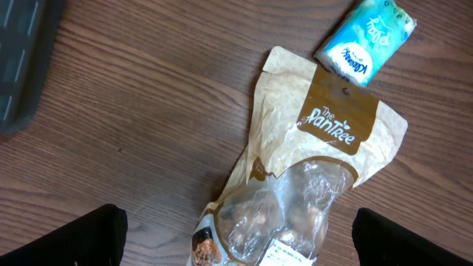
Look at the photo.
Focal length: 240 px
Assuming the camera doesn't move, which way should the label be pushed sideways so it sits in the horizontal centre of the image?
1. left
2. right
1.
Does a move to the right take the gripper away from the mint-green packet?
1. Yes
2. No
2.
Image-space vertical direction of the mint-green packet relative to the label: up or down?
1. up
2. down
1.
